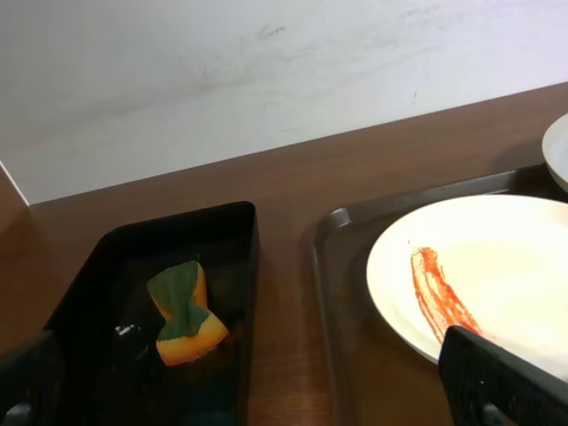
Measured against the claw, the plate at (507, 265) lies right.
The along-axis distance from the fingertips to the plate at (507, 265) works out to 18.2 cm.
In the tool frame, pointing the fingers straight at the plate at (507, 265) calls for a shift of 19.9 cm to the right and 9.7 cm down.
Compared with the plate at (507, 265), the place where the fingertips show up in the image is lower.
